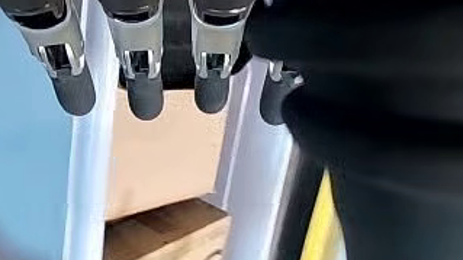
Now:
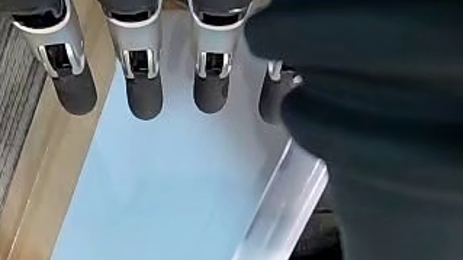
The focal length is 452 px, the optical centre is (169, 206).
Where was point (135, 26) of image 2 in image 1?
on the gripper
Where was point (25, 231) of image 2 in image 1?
out of view
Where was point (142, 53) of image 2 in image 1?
on the gripper
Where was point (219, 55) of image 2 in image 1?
on the gripper
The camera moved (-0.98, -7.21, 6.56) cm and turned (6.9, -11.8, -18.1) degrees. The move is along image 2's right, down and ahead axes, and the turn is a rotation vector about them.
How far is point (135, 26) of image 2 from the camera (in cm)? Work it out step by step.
Same point in image 1: it moves with the camera, so can't triangulate
Depth by eye ≈ 14.8 cm
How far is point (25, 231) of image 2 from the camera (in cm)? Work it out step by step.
Same point in image 1: out of view, so can't triangulate
Depth by eye ≈ 56.2 cm
